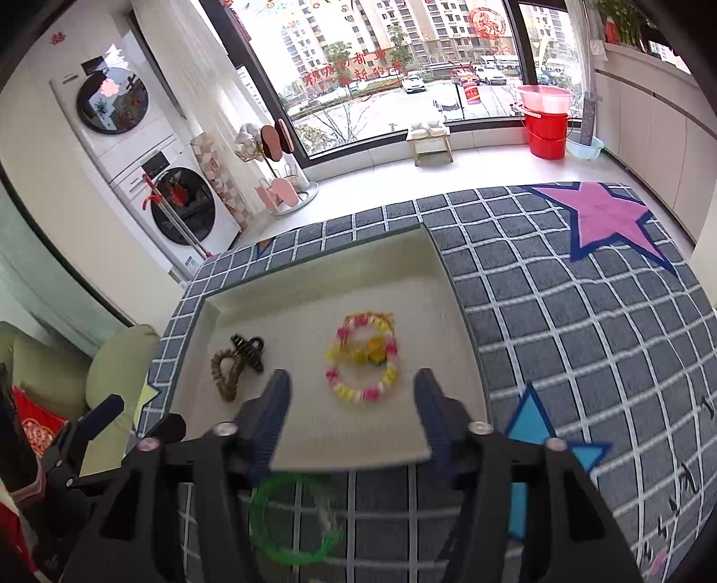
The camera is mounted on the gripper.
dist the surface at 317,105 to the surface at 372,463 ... 2.02 m.
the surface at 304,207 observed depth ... 1.70 m.
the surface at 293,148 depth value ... 1.57 m.
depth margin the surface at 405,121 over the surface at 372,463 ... 1.41 m.
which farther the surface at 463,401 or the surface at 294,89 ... The surface at 294,89.
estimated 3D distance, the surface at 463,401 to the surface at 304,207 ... 1.73 m.
